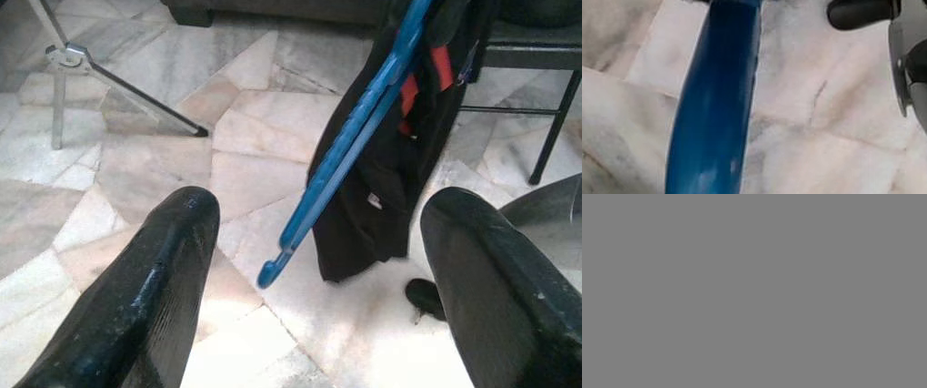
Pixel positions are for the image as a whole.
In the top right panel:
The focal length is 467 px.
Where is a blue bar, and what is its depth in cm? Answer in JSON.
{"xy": [703, 165], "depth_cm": 6.7}
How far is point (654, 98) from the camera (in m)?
0.87
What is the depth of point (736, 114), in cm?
7.3
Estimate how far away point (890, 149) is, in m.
0.87
